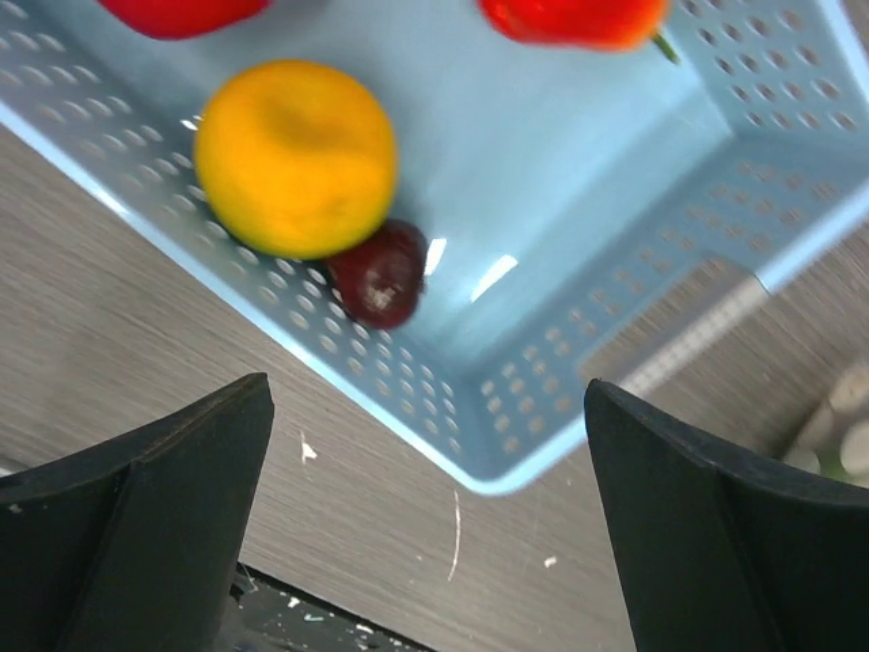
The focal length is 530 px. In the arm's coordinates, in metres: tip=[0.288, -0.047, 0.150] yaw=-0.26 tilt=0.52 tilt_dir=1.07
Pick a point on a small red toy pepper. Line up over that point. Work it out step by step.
Small red toy pepper: at (617, 26)
Where the gripper would land: (402, 293)
Offset right in the picture ~ 0.082 m
Offset up in the picture ~ 0.105 m
Picture right, in the arm's axes = (cos(yaw), sin(yaw)) = (cos(-0.26), sin(-0.26)) = (0.966, -0.257)
Picture up, in the arm's axes = (-sin(yaw), cos(yaw)) = (0.257, 0.966)
Move = offset right * picture right + offset up * picture up = 0.082 * (0.966, -0.257) + 0.105 * (0.257, 0.966) = (0.106, 0.080) m
Goal = tip + move = (0.288, -0.047) + (0.106, 0.080) = (0.394, 0.033) m
Length of the move = sqrt(0.106**2 + 0.080**2) = 0.133 m
Lined up before moving (within 0.02 m)? 0.133 >= 0.02, so no
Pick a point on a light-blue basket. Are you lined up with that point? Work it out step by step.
Light-blue basket: at (575, 177)
Where the gripper would land: (402, 293)
Offset right in the picture ~ 0.090 m
Offset up in the picture ~ 0.044 m
Picture right, in the arm's axes = (cos(yaw), sin(yaw)) = (cos(-0.26), sin(-0.26)) = (0.966, -0.257)
Picture up, in the arm's axes = (-sin(yaw), cos(yaw)) = (0.257, 0.966)
Move = offset right * picture right + offset up * picture up = 0.090 * (0.966, -0.257) + 0.044 * (0.257, 0.966) = (0.098, 0.019) m
Goal = tip + move = (0.288, -0.047) + (0.098, 0.019) = (0.386, -0.028) m
Length of the move = sqrt(0.098**2 + 0.019**2) = 0.100 m
Lined up (within 0.02 m)? 0.100 >= 0.02, so no
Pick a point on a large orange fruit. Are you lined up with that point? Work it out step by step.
Large orange fruit: at (293, 152)
Where the gripper would land: (402, 293)
Offset right in the picture ~ -0.038 m
Offset up in the picture ~ 0.059 m
Picture right, in the arm's axes = (cos(yaw), sin(yaw)) = (cos(-0.26), sin(-0.26)) = (0.966, -0.257)
Picture up, in the arm's axes = (-sin(yaw), cos(yaw)) = (0.257, 0.966)
Move = offset right * picture right + offset up * picture up = -0.038 * (0.966, -0.257) + 0.059 * (0.257, 0.966) = (-0.022, 0.067) m
Goal = tip + move = (0.288, -0.047) + (-0.022, 0.067) = (0.266, 0.020) m
Length of the move = sqrt((-0.022)**2 + 0.067**2) = 0.071 m
Lined up (within 0.02 m)? 0.071 >= 0.02, so no
